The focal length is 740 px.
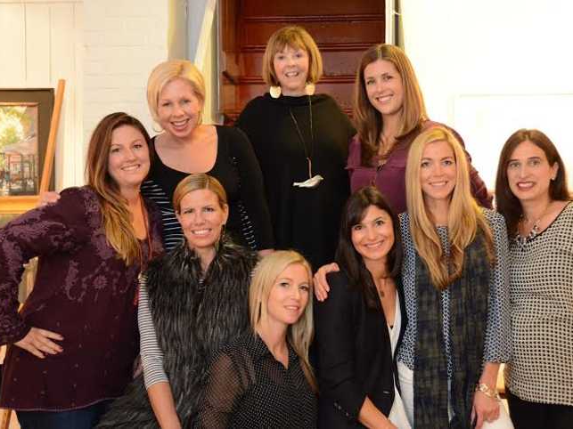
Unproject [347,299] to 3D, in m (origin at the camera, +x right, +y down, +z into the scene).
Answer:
(0.19, 0.26, 2.26)

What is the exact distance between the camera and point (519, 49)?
415 cm

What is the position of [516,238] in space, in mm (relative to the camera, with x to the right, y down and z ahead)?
(748, 80, 2387)

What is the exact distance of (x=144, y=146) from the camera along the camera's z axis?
7.87ft

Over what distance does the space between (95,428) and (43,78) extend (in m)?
3.59

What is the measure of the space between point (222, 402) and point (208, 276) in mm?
394

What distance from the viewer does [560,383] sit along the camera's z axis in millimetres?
2212

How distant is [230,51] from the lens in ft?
15.5

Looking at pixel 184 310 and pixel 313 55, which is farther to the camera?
pixel 313 55

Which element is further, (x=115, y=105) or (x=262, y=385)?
(x=115, y=105)

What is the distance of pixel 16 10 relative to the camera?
522cm

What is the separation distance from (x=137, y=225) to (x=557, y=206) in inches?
53.0

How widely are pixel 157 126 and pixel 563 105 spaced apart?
226 centimetres

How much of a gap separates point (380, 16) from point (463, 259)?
9.59 ft

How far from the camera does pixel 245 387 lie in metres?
2.15

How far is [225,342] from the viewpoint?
7.30 feet

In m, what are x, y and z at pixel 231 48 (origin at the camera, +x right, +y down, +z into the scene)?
(-0.36, -1.08, 4.79)

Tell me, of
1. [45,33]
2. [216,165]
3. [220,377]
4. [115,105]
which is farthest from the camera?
[45,33]

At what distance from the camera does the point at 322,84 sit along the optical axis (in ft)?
15.2

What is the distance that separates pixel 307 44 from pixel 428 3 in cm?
166

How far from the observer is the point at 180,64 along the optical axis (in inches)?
99.3

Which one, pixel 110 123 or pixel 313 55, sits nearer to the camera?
pixel 110 123

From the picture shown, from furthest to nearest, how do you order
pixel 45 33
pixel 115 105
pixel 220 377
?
1. pixel 45 33
2. pixel 115 105
3. pixel 220 377
